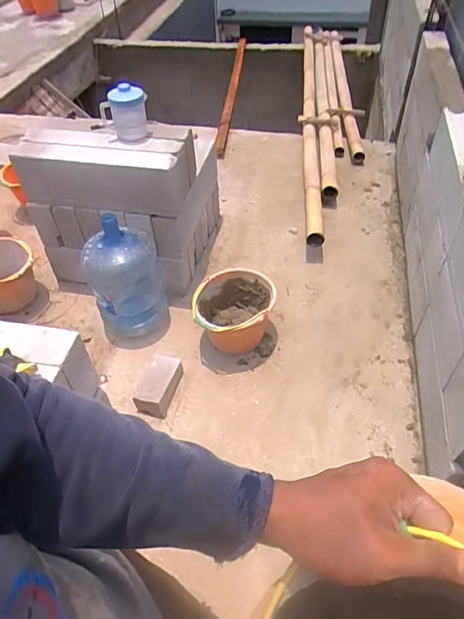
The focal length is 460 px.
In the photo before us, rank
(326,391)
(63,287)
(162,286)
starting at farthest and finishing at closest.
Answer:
1. (63,287)
2. (162,286)
3. (326,391)

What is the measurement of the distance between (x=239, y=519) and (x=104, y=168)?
1460 millimetres

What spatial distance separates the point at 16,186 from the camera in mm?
2235

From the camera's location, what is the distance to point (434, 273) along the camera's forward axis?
158.0 cm

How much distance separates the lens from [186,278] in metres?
1.940

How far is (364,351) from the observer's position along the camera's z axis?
5.738 feet

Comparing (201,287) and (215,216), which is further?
(215,216)

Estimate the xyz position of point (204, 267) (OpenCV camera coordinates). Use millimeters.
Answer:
(-127, -195, 2117)

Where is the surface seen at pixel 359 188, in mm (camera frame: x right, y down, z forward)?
(692, -656, 2503)

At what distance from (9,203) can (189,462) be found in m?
2.533

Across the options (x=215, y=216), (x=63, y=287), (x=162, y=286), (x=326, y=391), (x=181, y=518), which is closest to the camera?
(x=181, y=518)

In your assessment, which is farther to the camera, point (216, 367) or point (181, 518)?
point (216, 367)

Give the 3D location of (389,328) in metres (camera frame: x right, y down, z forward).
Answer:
(0.623, 0.075, 1.830)

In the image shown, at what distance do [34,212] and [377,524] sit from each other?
1769mm

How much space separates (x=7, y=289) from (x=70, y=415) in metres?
1.683

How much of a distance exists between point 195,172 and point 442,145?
0.919m

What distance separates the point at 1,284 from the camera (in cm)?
180.9

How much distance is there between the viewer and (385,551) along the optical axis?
1.000 ft

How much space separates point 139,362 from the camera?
1732 millimetres

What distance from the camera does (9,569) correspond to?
301 millimetres

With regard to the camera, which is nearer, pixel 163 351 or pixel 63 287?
pixel 163 351

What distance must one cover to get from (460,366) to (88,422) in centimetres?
116.3

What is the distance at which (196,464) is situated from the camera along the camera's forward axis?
0.344 m
